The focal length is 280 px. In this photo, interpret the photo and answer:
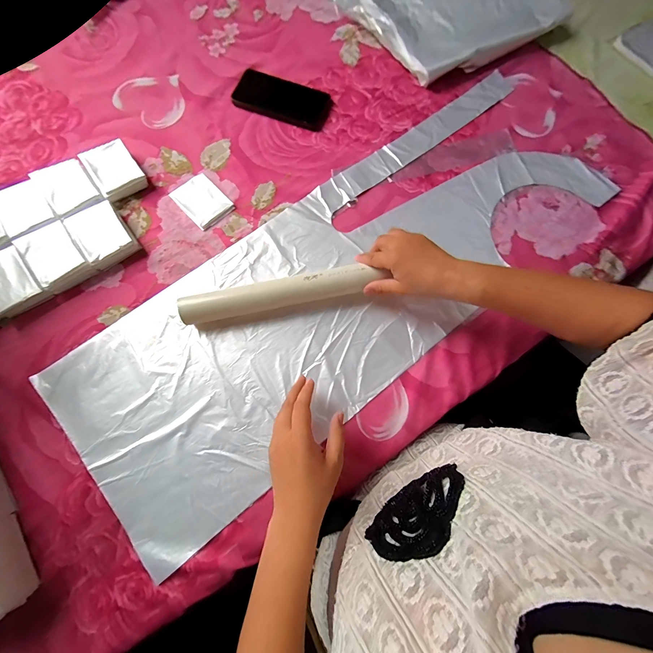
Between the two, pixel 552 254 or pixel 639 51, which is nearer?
pixel 552 254

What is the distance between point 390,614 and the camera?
188 mm

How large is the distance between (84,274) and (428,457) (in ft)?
1.718

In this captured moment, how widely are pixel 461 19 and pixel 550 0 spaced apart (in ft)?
0.507

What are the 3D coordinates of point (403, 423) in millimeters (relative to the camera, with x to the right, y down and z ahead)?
(102, 128, 368)

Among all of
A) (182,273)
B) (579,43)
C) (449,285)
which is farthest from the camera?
(579,43)

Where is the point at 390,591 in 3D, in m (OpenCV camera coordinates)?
(0.046, 0.191, 0.202)

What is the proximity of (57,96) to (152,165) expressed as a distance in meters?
0.221

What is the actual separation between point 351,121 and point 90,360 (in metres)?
0.547

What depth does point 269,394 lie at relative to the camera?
37.5 centimetres

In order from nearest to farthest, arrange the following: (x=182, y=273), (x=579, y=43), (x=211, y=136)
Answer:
1. (x=182, y=273)
2. (x=211, y=136)
3. (x=579, y=43)

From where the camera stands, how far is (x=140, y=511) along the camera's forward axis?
0.334m

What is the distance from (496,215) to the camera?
0.446 m

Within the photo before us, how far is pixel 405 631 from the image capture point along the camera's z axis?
7.02 inches

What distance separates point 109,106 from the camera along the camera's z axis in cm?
47.8

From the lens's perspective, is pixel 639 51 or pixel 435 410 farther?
pixel 639 51

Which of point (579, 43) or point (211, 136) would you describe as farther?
point (579, 43)

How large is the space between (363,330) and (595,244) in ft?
1.266

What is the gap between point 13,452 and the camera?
34.6cm

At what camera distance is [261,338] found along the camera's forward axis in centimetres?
39.3

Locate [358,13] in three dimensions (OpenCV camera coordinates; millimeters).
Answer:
(58, -562, 503)

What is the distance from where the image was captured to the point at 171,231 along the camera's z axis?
42.7cm

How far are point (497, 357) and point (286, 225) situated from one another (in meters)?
0.364
